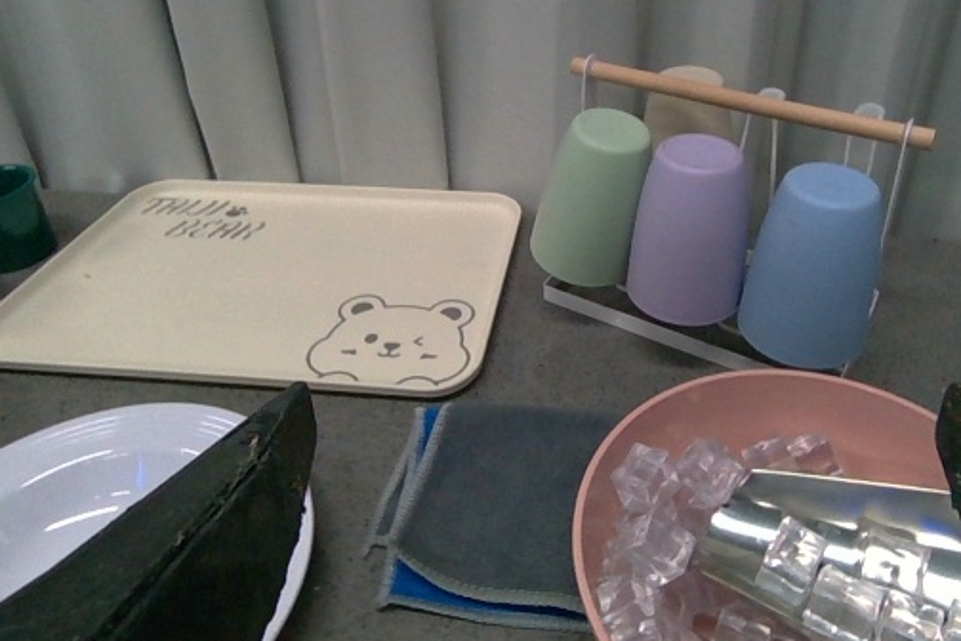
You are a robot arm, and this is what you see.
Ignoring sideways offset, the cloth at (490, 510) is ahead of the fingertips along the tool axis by 20.6cm.
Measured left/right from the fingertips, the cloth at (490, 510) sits 4.0cm left.
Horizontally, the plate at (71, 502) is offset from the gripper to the left.
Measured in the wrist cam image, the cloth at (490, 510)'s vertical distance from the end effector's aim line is 26.9cm down.
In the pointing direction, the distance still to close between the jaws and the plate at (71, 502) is 20.9cm.
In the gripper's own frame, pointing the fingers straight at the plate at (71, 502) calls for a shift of 27.3cm left and 26.9cm down.
